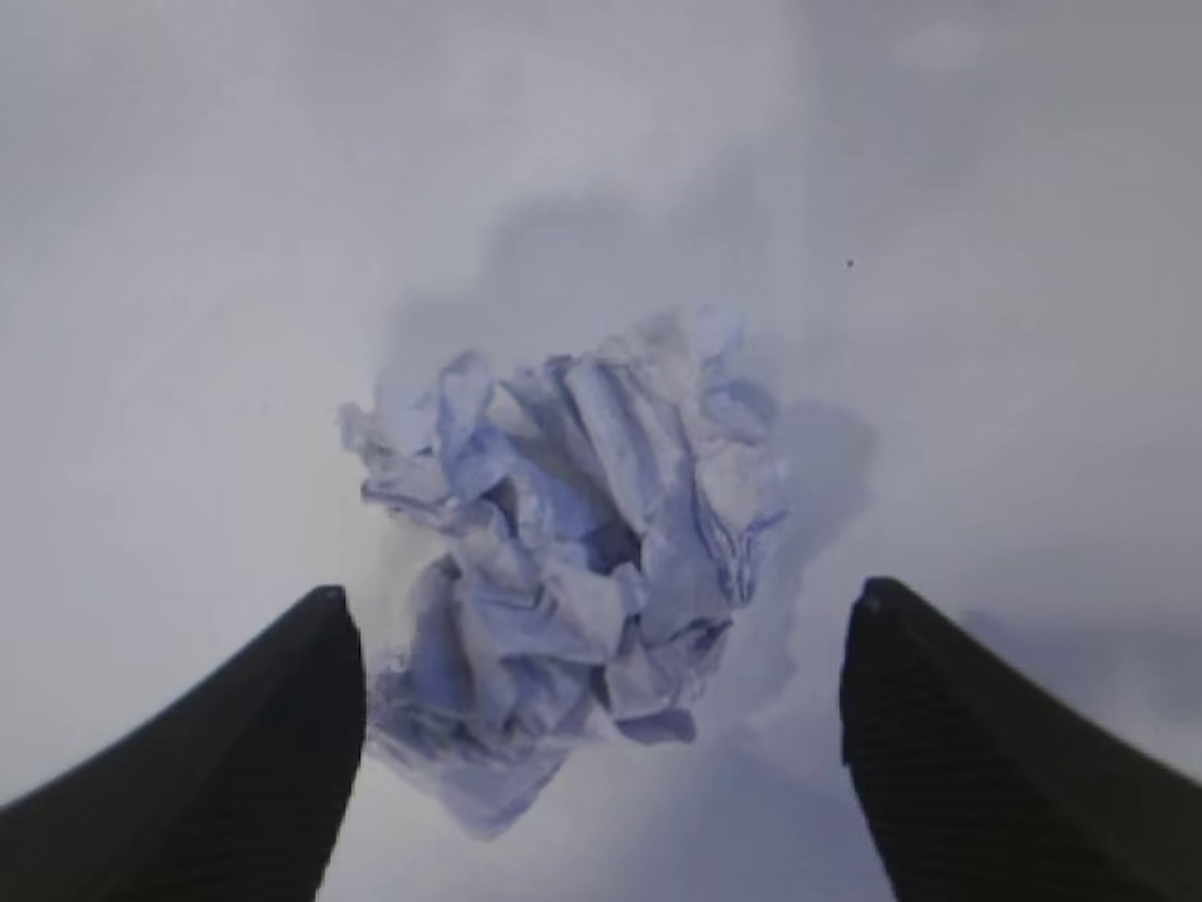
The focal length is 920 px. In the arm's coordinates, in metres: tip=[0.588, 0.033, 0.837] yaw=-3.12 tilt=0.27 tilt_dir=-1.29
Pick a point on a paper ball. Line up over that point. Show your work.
Paper ball: at (573, 553)
Where the gripper would land: (594, 608)
Gap right in the picture ≈ -0.003 m
Gap up in the picture ≈ 0.006 m
Picture right, in the arm's axes = (cos(yaw), sin(yaw)) = (cos(-3.12), sin(-3.12)) = (-1.000, -0.022)
Picture up, in the arm's axes = (-sin(yaw), cos(yaw)) = (0.022, -1.000)
Move = gap right · picture right + gap up · picture up = -0.003 · (-1.000, -0.022) + 0.006 · (0.022, -1.000) = (0.003, -0.006) m
New position = tip + move = (0.588, 0.033) + (0.003, -0.006) = (0.591, 0.027) m
Length of the move = √(0.003² + (-0.006)²) = 0.007 m
Already lined up (within 0.02 m)? 0.007 < 0.02, so yes
